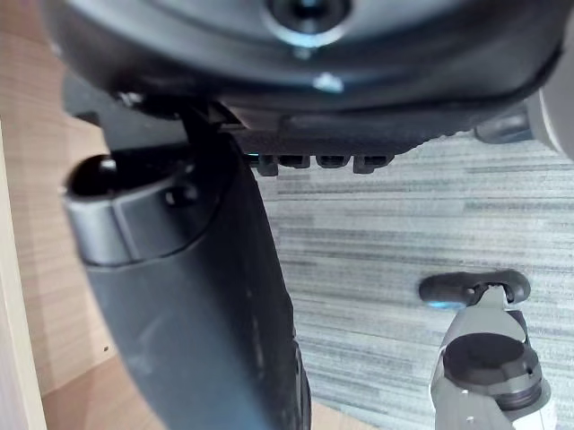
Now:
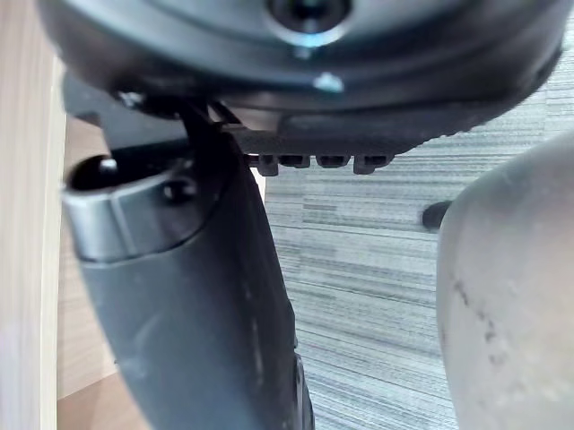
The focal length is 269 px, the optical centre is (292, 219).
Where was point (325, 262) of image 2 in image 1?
[303, 230]
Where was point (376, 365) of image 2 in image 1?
[360, 321]
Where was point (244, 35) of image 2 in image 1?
on the gripper
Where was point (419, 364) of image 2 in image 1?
[399, 315]
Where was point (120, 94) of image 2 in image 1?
on the gripper
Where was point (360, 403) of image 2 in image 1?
[348, 357]
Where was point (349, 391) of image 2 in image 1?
[337, 348]
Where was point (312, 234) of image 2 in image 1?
[289, 204]
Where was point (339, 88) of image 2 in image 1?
on the gripper
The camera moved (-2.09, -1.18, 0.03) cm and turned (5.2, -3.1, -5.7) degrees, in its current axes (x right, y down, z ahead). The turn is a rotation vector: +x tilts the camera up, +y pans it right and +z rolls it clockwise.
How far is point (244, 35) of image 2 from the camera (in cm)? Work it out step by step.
In image 1: it moves with the camera, so can't triangulate
Estimated depth ≈ 4.1 cm
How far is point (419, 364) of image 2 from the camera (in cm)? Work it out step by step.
In image 1: (399, 315)
Lens distortion: small
With the camera's turn undone = (399, 315) rotated by (-5.2, 3.1, 5.7) degrees = (409, 358)
Parallax in x = 409 − 419 = -10 px
Pixels from centre = 409 − 292 = 117 px
Depth = (focal length × move right − pixels from centre × move ahead) ÷ parallax = (269 × (-2.09) − 117 × 0.03) ÷ (-10) = (-562.21 − 3.51) ÷ (-10) = -565.72 ÷ (-10) = 56.6 cm
